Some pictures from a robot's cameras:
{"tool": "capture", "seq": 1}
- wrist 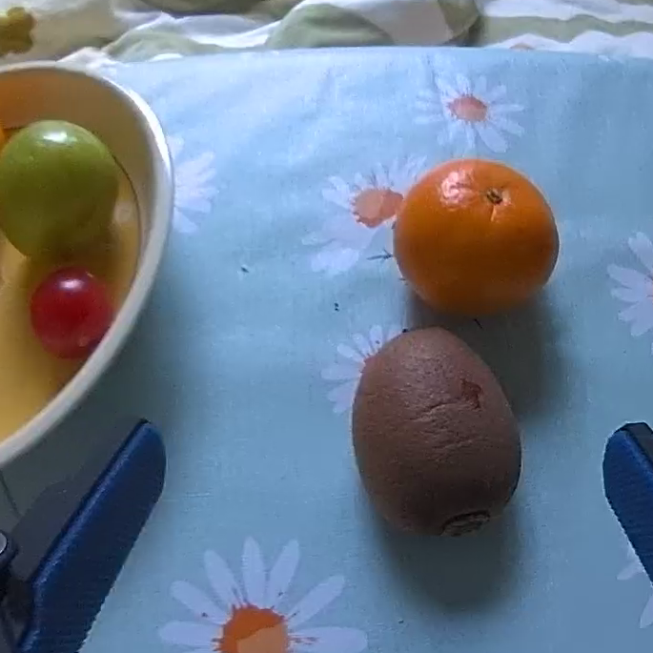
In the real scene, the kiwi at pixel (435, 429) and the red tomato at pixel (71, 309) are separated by 122 mm, point to point.
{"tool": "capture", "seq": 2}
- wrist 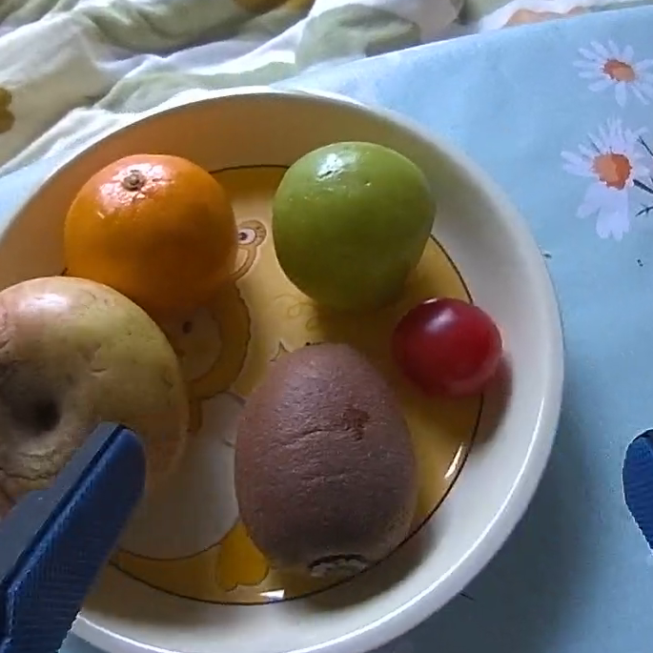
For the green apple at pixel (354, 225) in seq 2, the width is 48 mm.
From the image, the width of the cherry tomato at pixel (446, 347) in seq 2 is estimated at 32 mm.
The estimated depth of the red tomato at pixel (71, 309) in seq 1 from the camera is 174 mm.
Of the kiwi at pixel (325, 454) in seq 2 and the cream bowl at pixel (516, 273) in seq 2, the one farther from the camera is the cream bowl.
